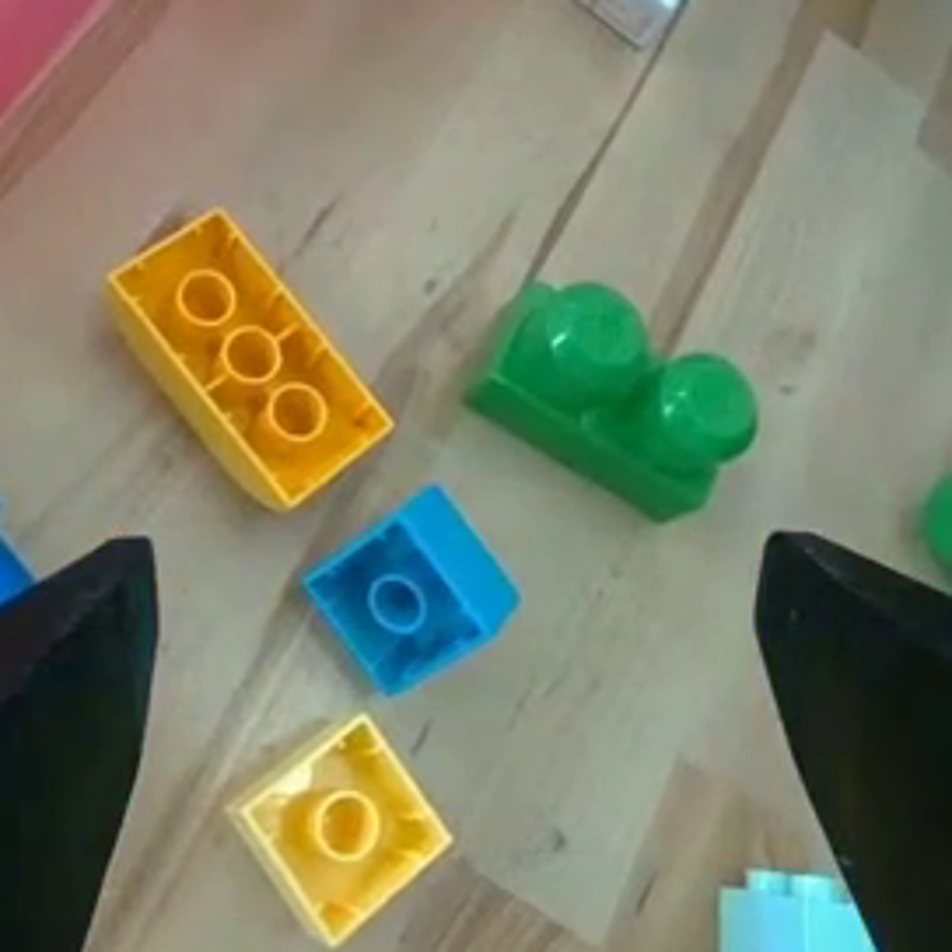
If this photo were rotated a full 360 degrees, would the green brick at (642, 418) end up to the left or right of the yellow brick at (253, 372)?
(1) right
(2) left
(1) right
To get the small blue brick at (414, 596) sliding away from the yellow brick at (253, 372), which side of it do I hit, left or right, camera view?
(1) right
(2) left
(2) left
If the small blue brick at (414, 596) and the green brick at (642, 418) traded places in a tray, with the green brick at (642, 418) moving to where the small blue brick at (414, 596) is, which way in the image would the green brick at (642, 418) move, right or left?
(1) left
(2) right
(1) left
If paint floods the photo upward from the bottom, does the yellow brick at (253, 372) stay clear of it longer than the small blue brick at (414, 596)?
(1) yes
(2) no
(1) yes
